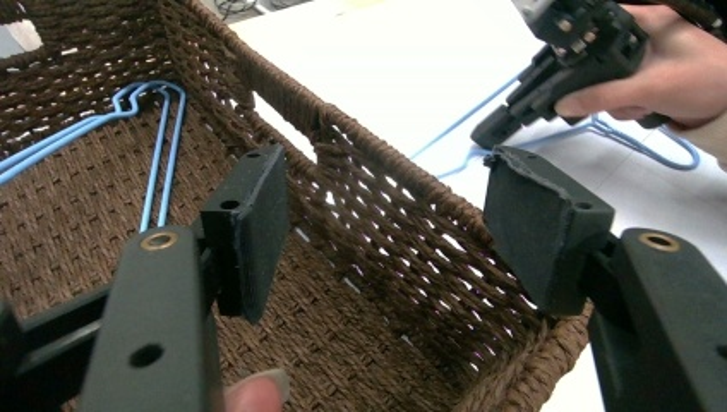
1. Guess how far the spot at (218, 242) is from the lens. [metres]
approximately 0.079m
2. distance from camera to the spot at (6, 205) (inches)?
approximately 10.5in
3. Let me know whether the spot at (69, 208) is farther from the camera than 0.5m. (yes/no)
no
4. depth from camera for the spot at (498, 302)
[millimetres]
approximately 153mm
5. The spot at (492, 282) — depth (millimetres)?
approximately 151mm
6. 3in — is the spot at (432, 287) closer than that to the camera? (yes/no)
no
